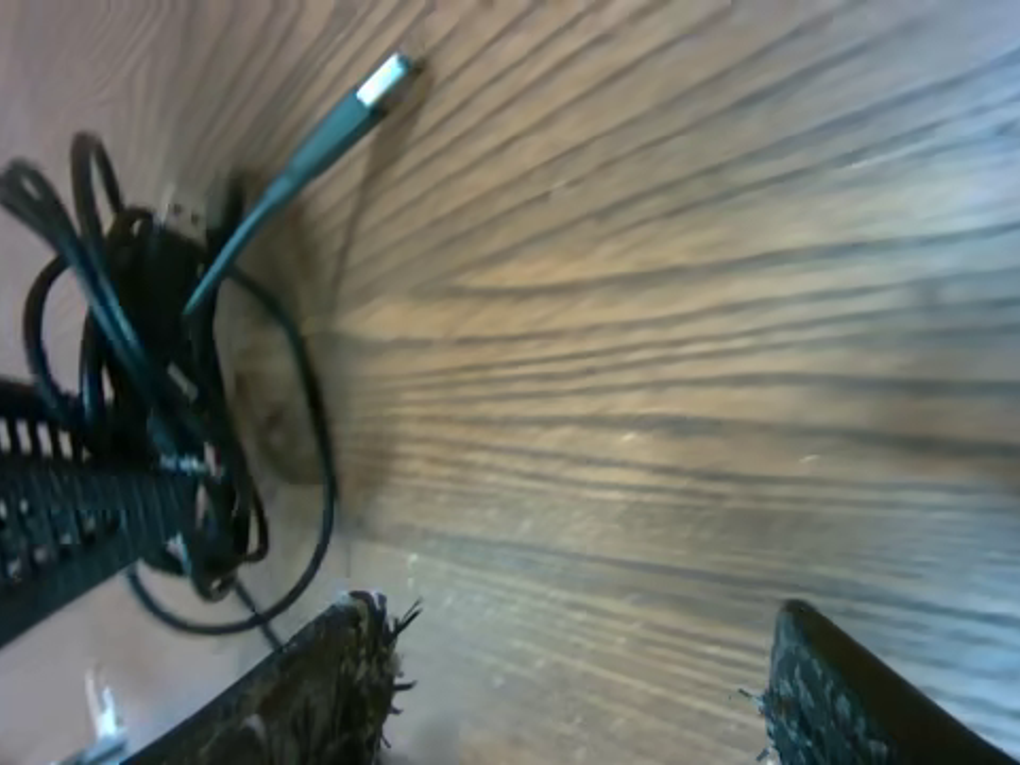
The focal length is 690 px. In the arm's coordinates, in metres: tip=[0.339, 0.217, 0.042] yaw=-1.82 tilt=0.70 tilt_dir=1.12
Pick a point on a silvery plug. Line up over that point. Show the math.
Silvery plug: at (385, 79)
Where the gripper would land: (761, 499)
Gap right in the picture: about -0.112 m
Gap up in the picture: about 0.083 m
Picture right, in the arm's axes = (cos(yaw), sin(yaw)) = (cos(-1.82), sin(-1.82)) = (-0.247, -0.969)
Picture up, in the arm's axes = (-sin(yaw), cos(yaw)) = (0.969, -0.247)
Move = gap right * picture right + gap up * picture up = -0.112 * (-0.247, -0.969) + 0.083 * (0.969, -0.247) = (0.108, 0.088) m
Target = tip + move = (0.339, 0.217) + (0.108, 0.088) = (0.447, 0.305) m
Length of the move = sqrt(0.108^2 + 0.088^2) = 0.139 m
Lined up already (within 0.02 m)? 0.139 >= 0.02, so no
